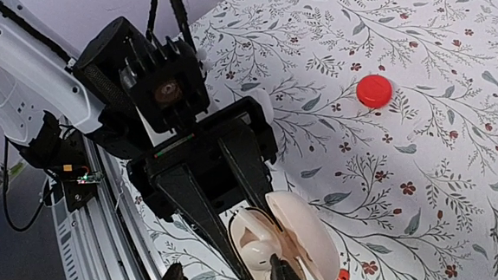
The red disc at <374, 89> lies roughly 0.329 m from the fingertips.
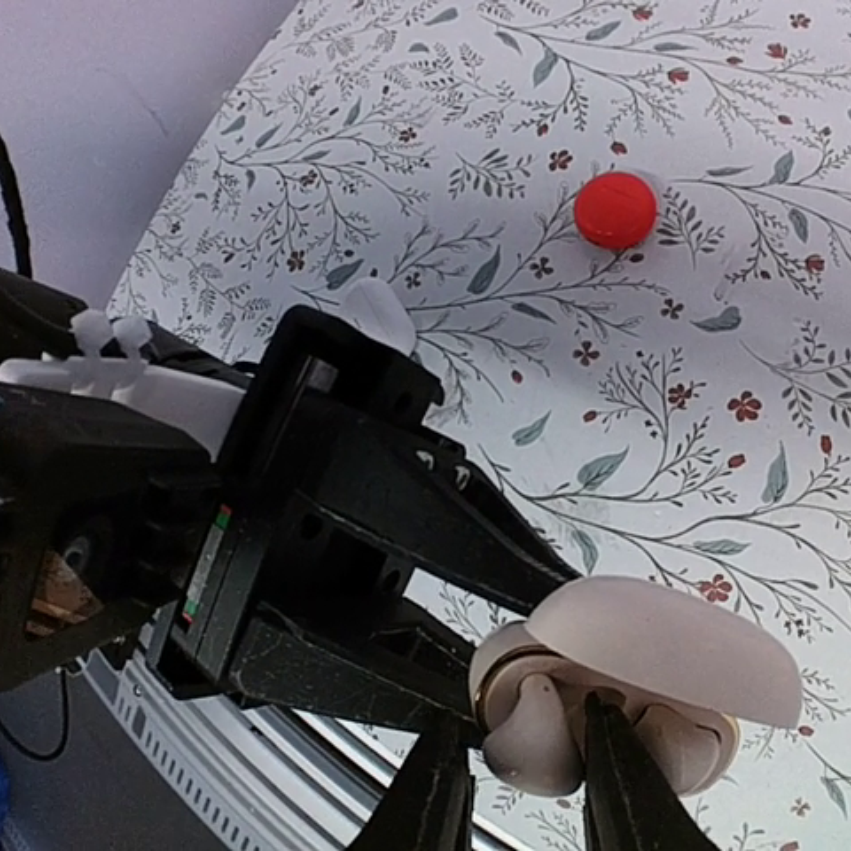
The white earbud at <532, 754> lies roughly 0.008 m from the fingertips.
